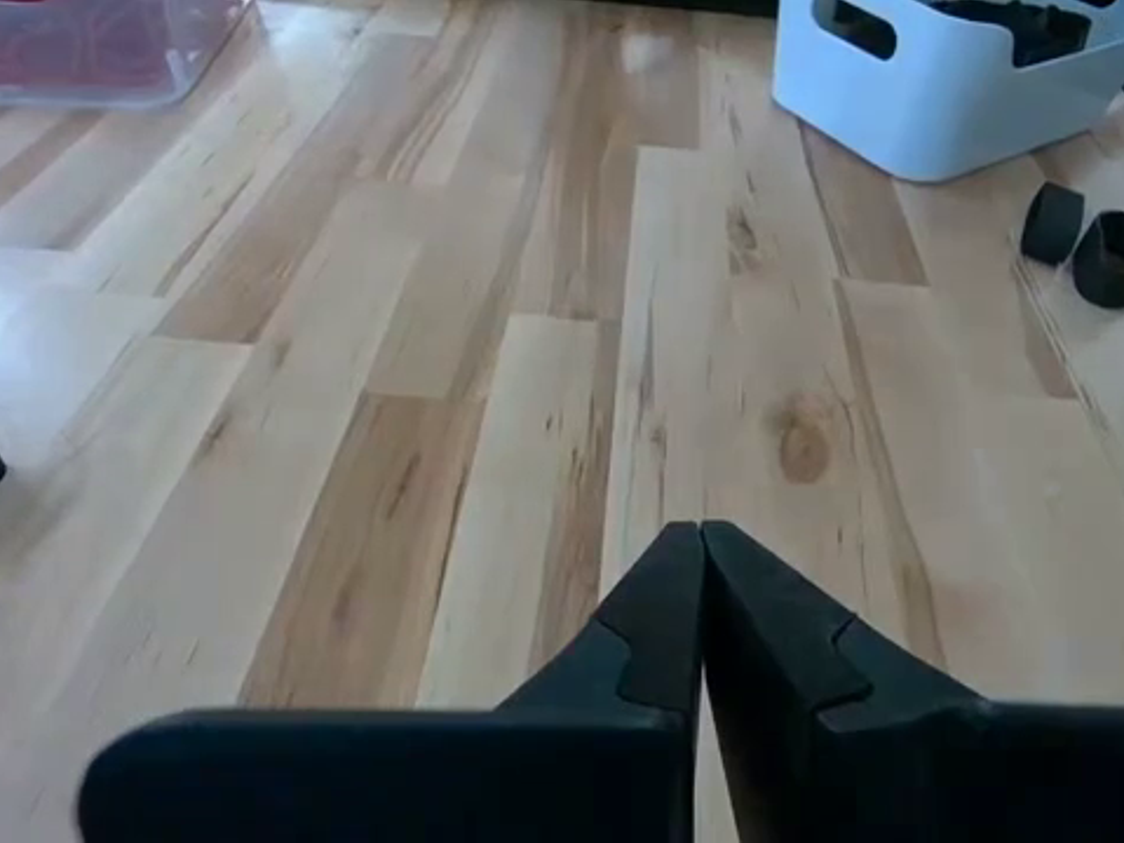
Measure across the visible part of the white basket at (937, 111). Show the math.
Physical span ≈ 19.2 cm
Edges: (775, 89), (1120, 89)
Span in the image = 1120 - 775 = 345 px
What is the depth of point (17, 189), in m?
0.327
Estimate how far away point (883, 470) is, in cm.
25.6
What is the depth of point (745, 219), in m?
0.354
